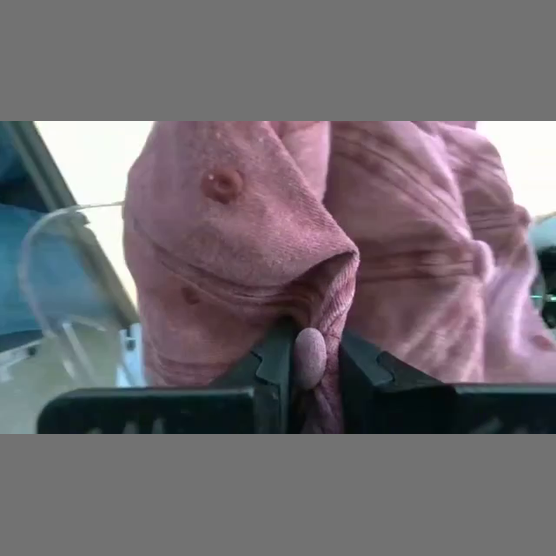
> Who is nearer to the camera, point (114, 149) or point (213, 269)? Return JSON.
{"value": "point (213, 269)"}
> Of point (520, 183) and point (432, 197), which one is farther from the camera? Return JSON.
{"value": "point (520, 183)"}
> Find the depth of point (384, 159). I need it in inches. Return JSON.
{"value_in": 4}
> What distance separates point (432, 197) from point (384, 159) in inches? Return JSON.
{"value_in": 1}
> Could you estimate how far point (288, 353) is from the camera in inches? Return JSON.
{"value_in": 3}
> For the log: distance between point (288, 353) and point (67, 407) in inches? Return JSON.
{"value_in": 2}
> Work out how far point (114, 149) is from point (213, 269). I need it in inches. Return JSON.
{"value_in": 8}
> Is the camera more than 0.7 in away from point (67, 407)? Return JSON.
{"value": true}
